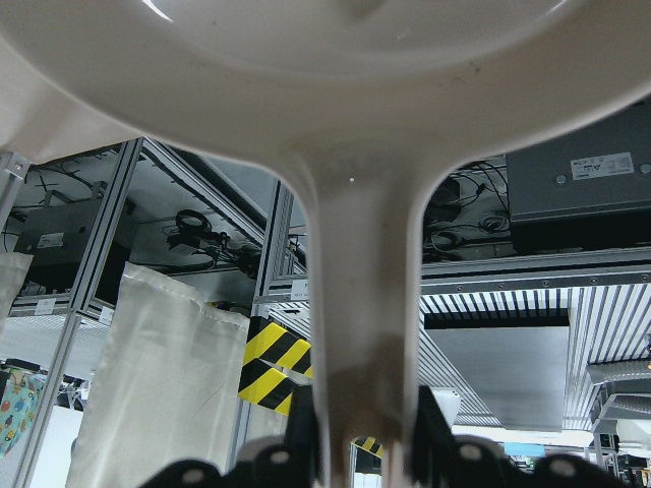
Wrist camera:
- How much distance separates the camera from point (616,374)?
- 126.6 cm.
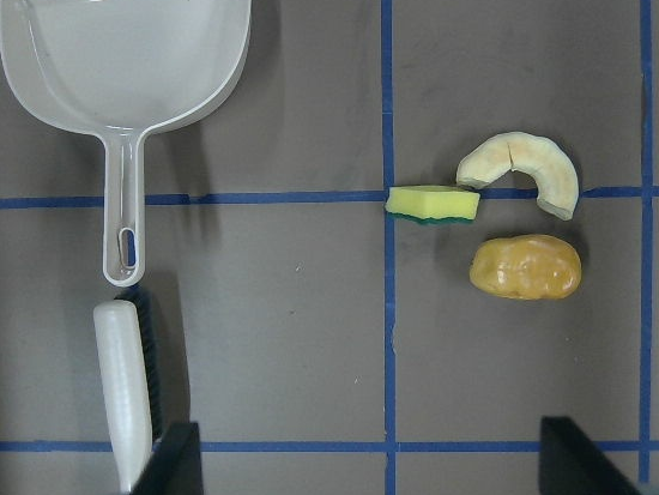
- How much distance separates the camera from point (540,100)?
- 51.5 cm.
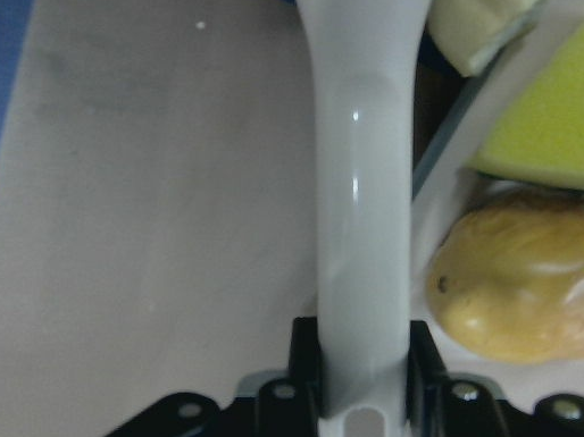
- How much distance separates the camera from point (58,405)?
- 21.3 cm.
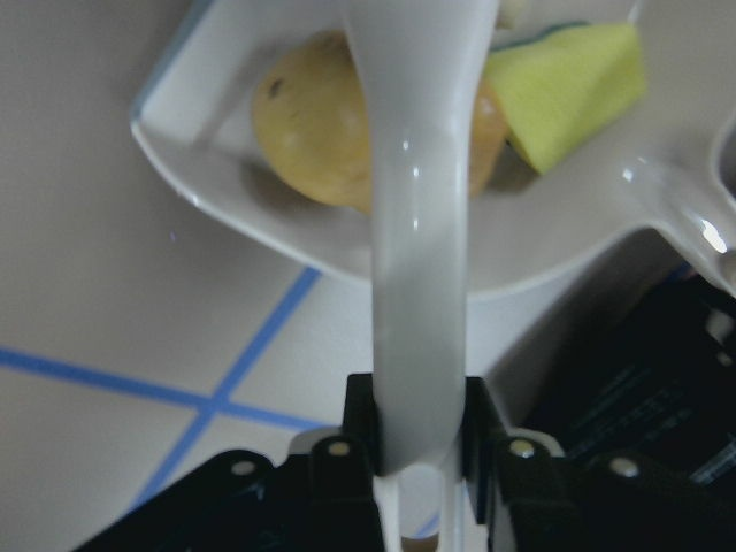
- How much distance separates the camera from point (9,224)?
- 22.2 cm.
